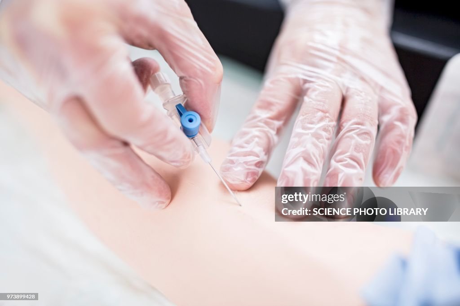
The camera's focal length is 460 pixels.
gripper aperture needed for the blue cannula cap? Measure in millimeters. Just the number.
10
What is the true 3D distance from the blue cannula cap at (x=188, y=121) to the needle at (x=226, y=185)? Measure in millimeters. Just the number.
37
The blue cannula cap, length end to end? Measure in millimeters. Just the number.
17
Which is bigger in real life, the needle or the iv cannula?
iv cannula
